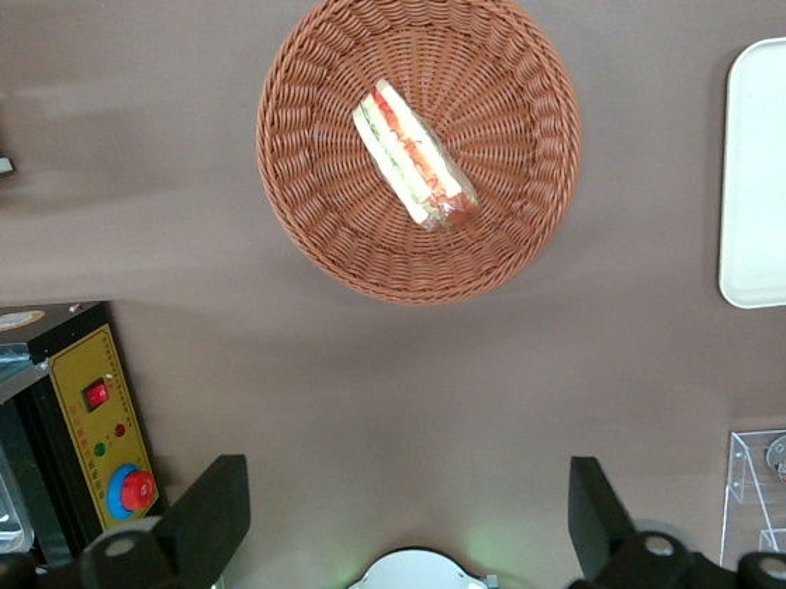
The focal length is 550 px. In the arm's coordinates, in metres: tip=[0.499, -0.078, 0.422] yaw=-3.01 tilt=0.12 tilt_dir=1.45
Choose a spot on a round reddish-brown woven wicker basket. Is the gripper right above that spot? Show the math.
Round reddish-brown woven wicker basket: pixel (460, 51)
Going straight down, the gripper lands at: (451, 229)
Error right in the picture: about 0.011 m
Error up in the picture: about 0.166 m
Picture right, in the arm's axes = (cos(yaw), sin(yaw)) = (cos(-3.01), sin(-3.01)) = (-0.991, -0.131)
Picture up, in the arm's axes = (-sin(yaw), cos(yaw)) = (0.131, -0.991)
Move = error right * picture right + error up * picture up = 0.011 * (-0.991, -0.131) + 0.166 * (0.131, -0.991) = (0.011, -0.166) m
Target = tip + move = (0.499, -0.078) + (0.011, -0.166) = (0.510, -0.244) m
Length of the move = sqrt(0.011^2 + (-0.166)^2) = 0.166 m
Lined up (within 0.02 m)? 0.166 >= 0.02, so no
